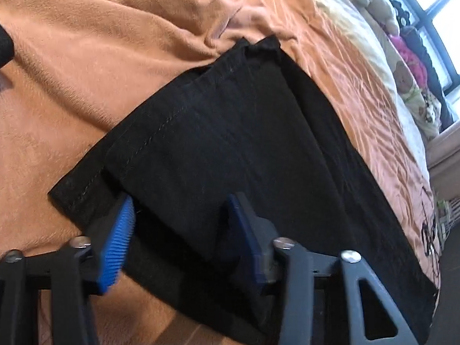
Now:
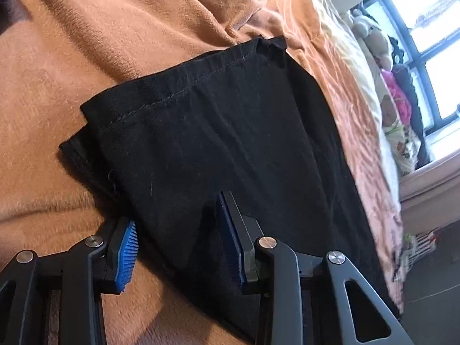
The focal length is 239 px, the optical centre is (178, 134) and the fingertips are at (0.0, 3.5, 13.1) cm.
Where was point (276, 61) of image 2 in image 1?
[271, 61]
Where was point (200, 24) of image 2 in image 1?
[175, 44]
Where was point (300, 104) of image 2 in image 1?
[298, 99]
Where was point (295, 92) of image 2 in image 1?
[291, 88]
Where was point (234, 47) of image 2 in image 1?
[217, 60]
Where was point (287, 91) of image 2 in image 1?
[285, 88]
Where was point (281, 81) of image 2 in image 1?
[278, 79]
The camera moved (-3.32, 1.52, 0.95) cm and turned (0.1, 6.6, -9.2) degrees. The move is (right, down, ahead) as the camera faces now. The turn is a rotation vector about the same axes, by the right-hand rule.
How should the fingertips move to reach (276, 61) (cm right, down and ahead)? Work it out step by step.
In image 1: (271, 61)
Lens distortion: too large to triangulate
Depth ~ 21.7 cm
Right of the camera ~ 9.9 cm
Down from the camera ~ -7.3 cm
From the fingertips = (right, down, depth) - fingertips = (9.9, -7.3, 21.7) - (0.0, 3.5, 13.1) = (9.9, -10.8, 8.6) cm
Would closing now pinch that exact spot? no
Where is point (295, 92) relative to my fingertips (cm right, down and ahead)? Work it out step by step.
In image 1: (291, 88)
Lens distortion: too large to triangulate
Depth ~ 21.1 cm
Right of the camera ~ 11.4 cm
Down from the camera ~ -4.1 cm
From the fingertips = (right, down, depth) - fingertips = (11.4, -4.1, 21.1) - (0.0, 3.5, 13.1) = (11.4, -7.6, 8.0) cm
Would closing now pinch that exact spot? no
